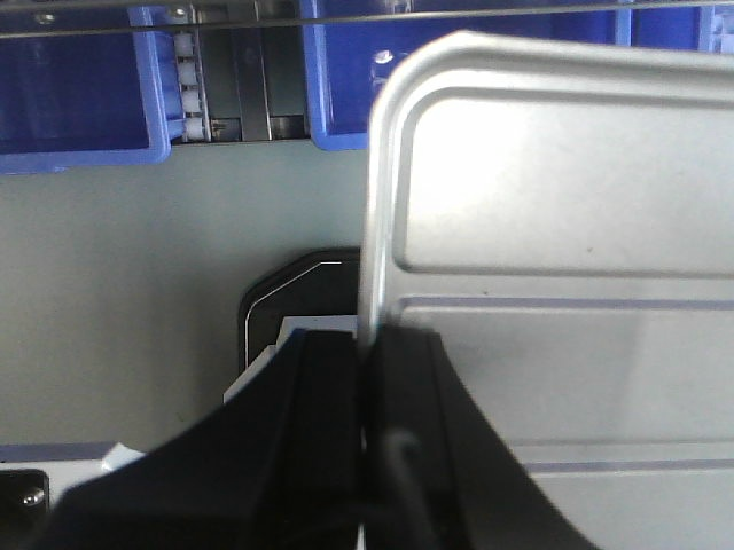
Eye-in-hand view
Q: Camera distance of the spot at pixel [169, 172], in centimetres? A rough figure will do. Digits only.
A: 99
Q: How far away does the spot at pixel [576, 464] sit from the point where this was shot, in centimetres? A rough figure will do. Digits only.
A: 17
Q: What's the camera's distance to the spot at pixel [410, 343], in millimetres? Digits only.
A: 113
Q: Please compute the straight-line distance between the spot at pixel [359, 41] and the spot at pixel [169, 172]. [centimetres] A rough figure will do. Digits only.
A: 43
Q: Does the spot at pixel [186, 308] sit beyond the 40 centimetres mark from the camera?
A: Yes
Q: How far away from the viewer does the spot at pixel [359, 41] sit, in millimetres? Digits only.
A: 758
